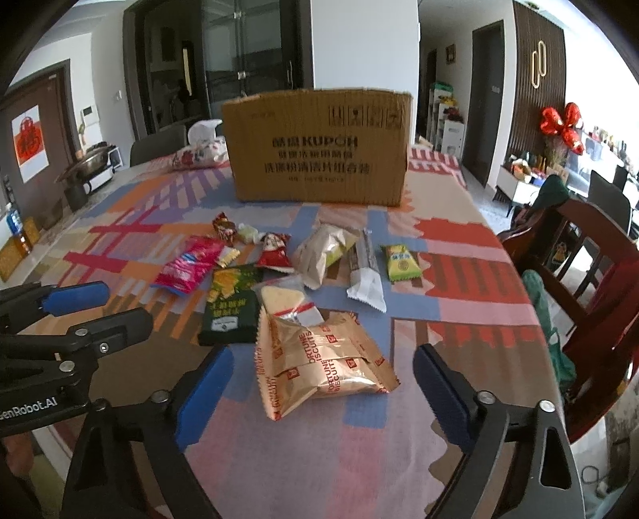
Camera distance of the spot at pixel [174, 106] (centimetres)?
212.6
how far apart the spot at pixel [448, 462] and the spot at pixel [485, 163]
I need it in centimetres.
316.4
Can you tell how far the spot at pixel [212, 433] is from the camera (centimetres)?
11.9
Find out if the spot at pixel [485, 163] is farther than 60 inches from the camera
yes
